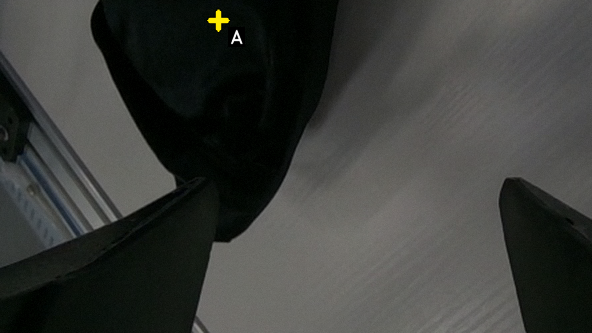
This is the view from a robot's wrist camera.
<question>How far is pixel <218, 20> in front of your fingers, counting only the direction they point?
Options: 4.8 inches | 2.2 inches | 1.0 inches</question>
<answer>2.2 inches</answer>
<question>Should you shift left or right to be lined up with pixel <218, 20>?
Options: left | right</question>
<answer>left</answer>
